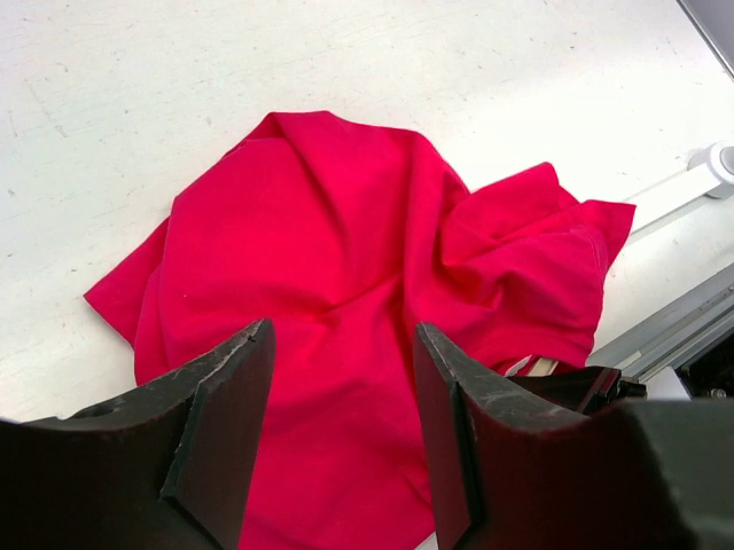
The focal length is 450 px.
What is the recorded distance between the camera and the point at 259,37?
0.44 meters

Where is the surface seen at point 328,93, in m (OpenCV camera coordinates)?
(-0.029, -0.182, 0.440)

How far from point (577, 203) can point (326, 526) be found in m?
0.38

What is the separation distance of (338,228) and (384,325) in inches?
3.50

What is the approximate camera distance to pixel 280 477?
0.32 m

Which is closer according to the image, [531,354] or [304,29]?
[531,354]

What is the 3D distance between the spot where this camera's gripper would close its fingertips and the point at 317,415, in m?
0.19

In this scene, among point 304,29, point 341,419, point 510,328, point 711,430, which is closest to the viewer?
point 711,430

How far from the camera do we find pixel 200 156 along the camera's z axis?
0.40 meters

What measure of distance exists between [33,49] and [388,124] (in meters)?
0.32

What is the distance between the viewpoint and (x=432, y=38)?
0.48 metres

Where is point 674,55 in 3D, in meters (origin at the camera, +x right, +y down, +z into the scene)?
(0.392, -0.277, 0.552)

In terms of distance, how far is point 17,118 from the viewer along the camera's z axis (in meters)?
0.37

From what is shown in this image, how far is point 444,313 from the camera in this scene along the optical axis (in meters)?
0.35

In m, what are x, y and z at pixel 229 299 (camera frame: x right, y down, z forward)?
(-0.095, 0.015, 0.332)

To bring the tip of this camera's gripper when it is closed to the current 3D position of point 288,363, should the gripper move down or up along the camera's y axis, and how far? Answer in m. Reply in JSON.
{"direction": "down", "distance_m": 0.043}

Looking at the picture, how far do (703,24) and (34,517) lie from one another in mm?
837

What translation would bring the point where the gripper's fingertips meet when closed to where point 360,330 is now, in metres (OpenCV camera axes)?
(0.007, 0.021, 0.185)

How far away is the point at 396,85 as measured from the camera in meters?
0.46

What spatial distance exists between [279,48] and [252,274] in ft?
0.80

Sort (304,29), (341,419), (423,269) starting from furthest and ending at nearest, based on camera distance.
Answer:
1. (304,29)
2. (423,269)
3. (341,419)

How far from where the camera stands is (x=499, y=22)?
508 millimetres

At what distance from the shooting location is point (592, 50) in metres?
0.53

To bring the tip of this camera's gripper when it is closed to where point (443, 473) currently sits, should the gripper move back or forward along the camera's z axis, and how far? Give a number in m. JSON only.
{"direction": "back", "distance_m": 0.056}

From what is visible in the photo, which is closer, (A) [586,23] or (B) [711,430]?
(B) [711,430]

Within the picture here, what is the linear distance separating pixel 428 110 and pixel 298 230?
20.2 centimetres

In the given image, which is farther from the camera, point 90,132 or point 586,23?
point 586,23
